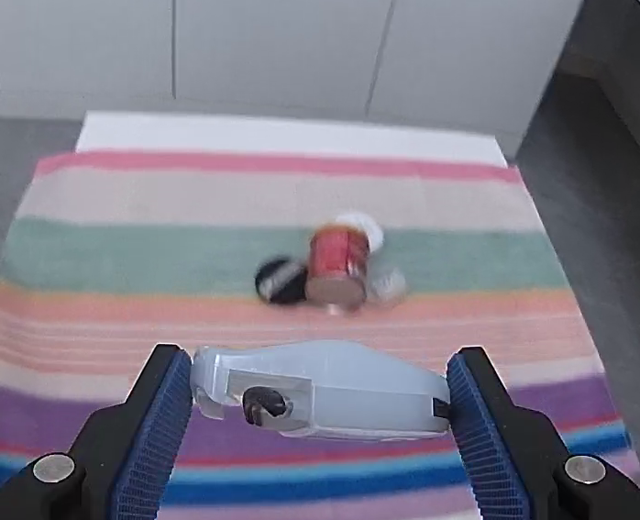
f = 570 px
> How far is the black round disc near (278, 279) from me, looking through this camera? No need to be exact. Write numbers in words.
fifty-two centimetres
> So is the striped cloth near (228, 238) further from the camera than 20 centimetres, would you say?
yes
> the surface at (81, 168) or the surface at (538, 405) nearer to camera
the surface at (538, 405)
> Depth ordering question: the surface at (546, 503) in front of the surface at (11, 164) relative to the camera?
yes
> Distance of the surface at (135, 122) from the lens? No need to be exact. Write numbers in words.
sixty-six centimetres
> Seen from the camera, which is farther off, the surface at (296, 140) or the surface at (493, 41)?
the surface at (493, 41)
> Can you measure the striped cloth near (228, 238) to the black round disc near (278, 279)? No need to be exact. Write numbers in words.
eight centimetres
